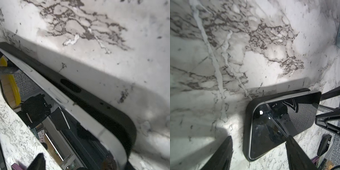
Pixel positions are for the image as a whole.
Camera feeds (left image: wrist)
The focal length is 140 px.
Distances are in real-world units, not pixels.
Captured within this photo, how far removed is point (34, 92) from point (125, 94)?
0.074m

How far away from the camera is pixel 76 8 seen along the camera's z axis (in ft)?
0.283

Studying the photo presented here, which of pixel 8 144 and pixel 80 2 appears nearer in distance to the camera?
pixel 80 2

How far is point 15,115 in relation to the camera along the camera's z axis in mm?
197

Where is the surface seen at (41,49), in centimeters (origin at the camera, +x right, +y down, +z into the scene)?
(-3.6, -2.8, 11.8)

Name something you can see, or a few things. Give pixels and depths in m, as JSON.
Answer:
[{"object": "phone case", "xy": [105, 116], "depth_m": 0.087}]

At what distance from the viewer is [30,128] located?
0.142m

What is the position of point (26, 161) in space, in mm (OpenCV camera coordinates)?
(-95, 116, 235)

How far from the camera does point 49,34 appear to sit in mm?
107

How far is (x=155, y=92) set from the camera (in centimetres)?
7.7

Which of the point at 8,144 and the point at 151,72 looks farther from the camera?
the point at 8,144

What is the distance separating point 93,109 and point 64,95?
0.067 feet

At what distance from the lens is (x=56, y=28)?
0.101 m

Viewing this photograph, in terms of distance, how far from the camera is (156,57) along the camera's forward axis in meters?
0.071

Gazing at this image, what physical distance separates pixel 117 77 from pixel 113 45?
1.8 centimetres

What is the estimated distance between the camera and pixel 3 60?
0.138 meters

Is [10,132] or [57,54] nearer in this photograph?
[57,54]
